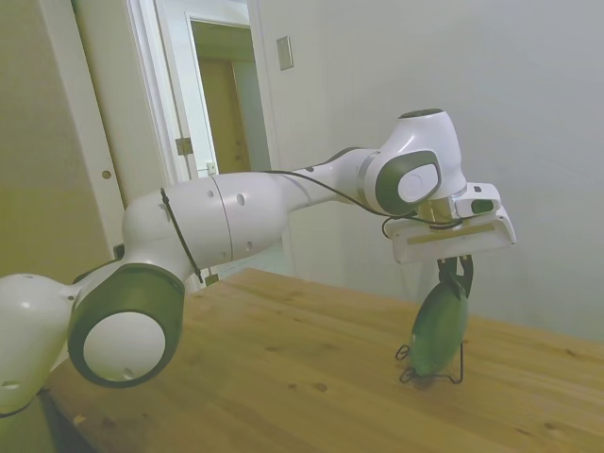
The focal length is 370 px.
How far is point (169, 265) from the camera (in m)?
0.40
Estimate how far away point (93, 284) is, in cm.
38.6
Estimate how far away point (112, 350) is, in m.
0.34
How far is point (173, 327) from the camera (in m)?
0.37
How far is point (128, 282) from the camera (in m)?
0.36
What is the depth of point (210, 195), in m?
0.42
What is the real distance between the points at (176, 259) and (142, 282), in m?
0.05
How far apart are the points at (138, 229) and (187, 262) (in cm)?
6.3
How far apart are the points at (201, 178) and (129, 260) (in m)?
0.12
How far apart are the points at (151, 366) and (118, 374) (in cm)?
2.9
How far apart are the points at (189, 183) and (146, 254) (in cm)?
9.4
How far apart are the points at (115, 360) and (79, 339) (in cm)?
3.7
